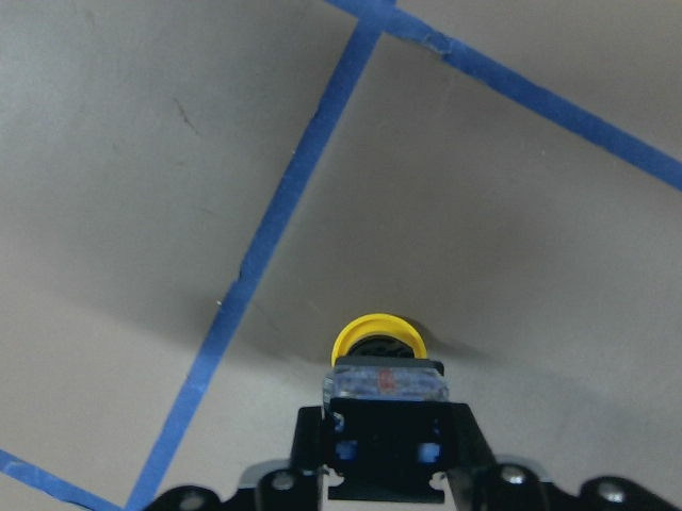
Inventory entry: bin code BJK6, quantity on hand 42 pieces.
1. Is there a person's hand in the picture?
No
2. What distance separates the cap @ <376, 338> from the camera? Answer in metres.
Roughly 0.199 m.
3. Estimate how far from the lens the spot at <162, 94> is. Answer in metres.
It's roughly 0.204 m from the lens.
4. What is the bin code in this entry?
BJK6
5. Work out how far the spot at <168, 331> is from the camera's viewpoint. Answer in metres.
0.213 m, roughly.
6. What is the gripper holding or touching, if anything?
Possibly a round item with a yellow rim
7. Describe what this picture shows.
A black gripper with clear fingertips is over a round object with a yellow rim, on a plain greyish surface marked with strips of blue tape.
8. Estimate the true distance between the cap @ <376, 338> and the spot at <140, 149>. Answer in metres.
approx 0.126 m
